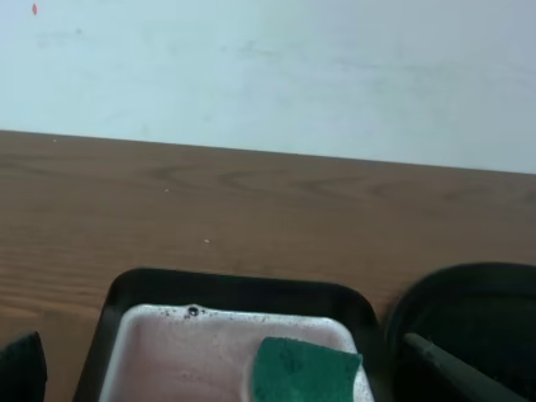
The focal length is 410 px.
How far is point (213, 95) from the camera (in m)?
0.56
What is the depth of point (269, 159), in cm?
58.9
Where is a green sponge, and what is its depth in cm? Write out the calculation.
Position in the image: (302, 379)
Edges: (251, 386), (351, 388)
Size in pixels = sqrt((351 - 251)^2 + (388 - 386)^2) = 100 px
Physical size ≈ 6.1 cm
Depth = focal length * physical size / size in pixels = 410 * 6.1 / 100 = 25.0 cm
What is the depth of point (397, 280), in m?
0.39
